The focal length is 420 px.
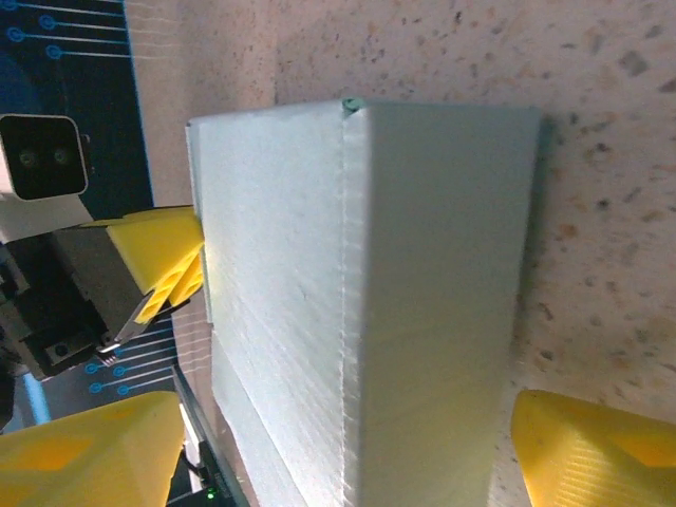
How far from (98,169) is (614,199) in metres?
0.707

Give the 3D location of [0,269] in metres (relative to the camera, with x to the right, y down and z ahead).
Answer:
(-0.161, 0.006, 0.194)

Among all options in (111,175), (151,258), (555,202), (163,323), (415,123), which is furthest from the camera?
(163,323)

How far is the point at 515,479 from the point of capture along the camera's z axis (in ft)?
0.363

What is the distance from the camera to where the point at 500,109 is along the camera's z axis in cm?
7.5

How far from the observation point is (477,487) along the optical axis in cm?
10.3

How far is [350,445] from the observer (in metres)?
0.081

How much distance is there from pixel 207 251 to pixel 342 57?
4.10 inches

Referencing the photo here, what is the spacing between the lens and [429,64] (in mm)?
112

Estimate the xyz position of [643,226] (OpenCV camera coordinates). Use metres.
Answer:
(0.056, -0.006, 0.075)

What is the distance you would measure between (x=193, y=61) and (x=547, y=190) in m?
0.294

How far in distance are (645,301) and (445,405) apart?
1.71 inches

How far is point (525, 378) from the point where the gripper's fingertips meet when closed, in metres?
0.046

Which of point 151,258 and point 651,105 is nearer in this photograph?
point 651,105

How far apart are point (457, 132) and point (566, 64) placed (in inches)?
1.28

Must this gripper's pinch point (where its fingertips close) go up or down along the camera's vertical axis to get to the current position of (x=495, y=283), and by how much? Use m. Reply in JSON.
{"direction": "up", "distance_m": 0.029}

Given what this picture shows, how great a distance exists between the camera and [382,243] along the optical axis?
0.224 ft

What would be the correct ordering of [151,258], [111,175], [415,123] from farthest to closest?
[111,175] → [151,258] → [415,123]

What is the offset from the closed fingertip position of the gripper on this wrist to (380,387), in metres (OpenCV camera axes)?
(0.006, -0.011, -0.017)

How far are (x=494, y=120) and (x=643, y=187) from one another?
29 mm

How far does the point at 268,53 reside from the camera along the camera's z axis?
196 mm

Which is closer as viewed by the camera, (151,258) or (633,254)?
(633,254)

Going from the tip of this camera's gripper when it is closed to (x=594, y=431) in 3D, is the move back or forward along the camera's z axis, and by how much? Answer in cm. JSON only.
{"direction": "back", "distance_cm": 2.4}

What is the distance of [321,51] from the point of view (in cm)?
15.6

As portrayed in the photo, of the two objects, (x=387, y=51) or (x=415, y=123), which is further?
(x=387, y=51)

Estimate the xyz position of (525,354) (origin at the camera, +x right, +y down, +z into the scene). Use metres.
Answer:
(0.046, 0.024, 0.102)

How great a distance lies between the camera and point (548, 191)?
90mm
